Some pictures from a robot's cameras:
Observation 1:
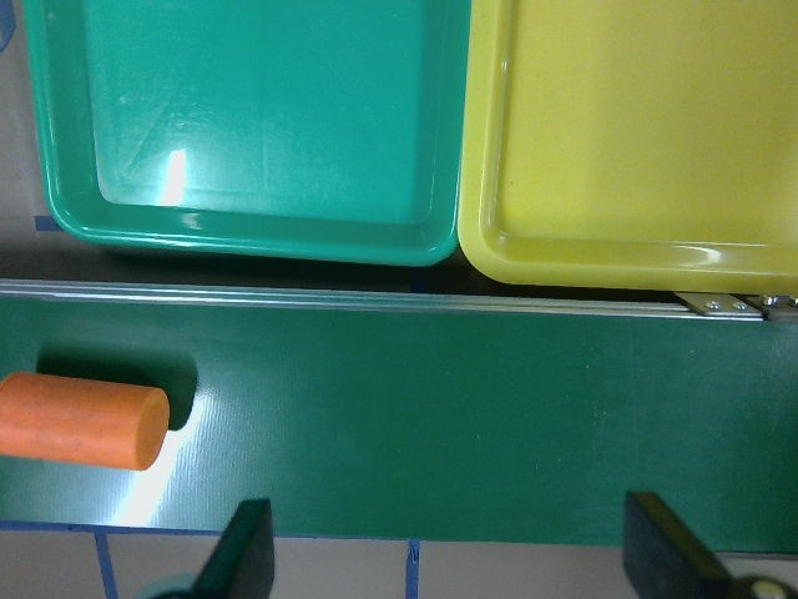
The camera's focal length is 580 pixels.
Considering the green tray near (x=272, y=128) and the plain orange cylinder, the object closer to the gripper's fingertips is the plain orange cylinder.
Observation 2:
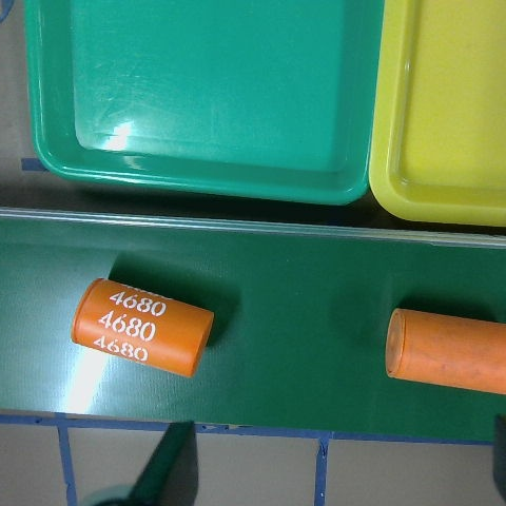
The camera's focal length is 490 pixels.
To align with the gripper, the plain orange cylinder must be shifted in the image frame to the left.
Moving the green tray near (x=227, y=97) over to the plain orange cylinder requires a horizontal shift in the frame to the right.
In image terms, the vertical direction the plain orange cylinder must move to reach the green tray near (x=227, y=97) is up.
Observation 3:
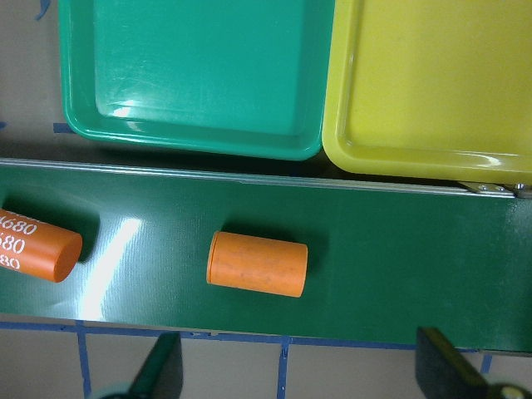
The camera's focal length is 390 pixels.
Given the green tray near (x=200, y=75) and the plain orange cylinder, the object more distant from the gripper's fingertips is the green tray.
